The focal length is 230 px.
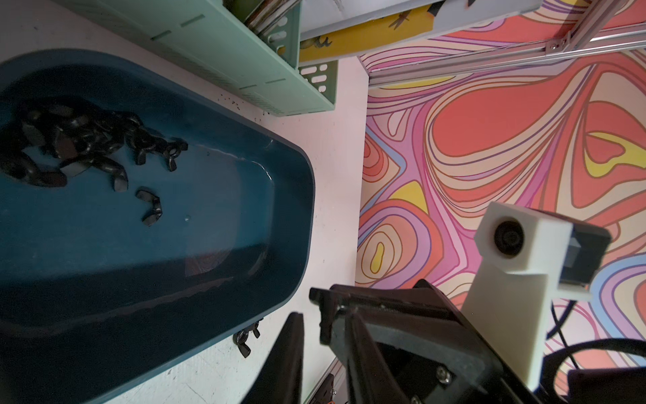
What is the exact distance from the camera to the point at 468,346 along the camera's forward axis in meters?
0.118

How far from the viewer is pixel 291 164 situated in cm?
28.3

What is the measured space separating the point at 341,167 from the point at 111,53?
0.404m

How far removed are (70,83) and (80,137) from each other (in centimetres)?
3.5

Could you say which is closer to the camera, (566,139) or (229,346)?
(229,346)

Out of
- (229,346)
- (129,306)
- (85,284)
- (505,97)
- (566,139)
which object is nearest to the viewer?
(85,284)

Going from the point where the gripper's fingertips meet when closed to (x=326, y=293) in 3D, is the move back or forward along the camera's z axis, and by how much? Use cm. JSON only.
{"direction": "forward", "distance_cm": 3.3}

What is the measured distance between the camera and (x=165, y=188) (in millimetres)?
191

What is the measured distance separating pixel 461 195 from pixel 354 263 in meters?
0.333

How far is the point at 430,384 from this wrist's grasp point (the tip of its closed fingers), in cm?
8.3

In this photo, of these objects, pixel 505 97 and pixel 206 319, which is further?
pixel 505 97

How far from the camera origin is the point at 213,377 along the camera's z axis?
0.251 metres

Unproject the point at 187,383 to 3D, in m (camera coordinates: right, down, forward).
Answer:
(-0.136, 0.173, 0.225)

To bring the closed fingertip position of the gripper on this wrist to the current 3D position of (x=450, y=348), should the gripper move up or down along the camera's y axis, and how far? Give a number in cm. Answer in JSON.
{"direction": "down", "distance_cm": 2.1}

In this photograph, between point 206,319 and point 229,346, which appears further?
point 229,346

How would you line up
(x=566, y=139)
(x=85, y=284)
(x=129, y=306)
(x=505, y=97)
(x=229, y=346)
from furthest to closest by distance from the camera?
(x=505, y=97) → (x=566, y=139) → (x=229, y=346) → (x=129, y=306) → (x=85, y=284)

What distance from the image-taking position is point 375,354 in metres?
0.070

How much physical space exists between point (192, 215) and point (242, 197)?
61 mm

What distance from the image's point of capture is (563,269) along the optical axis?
117mm

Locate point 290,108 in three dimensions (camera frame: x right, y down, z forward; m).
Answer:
(-0.041, -0.103, 0.276)

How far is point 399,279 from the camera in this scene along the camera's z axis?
666 mm

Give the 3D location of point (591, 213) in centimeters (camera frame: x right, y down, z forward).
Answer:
(57.8, 3.1, 48.7)

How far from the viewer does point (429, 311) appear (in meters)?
0.144

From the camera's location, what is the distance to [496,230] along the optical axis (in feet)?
0.458

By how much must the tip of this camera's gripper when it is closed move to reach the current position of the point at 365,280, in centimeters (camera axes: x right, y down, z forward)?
(13.1, 19.0, 61.8)

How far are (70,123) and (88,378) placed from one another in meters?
0.134

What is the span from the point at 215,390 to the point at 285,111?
1.034 ft
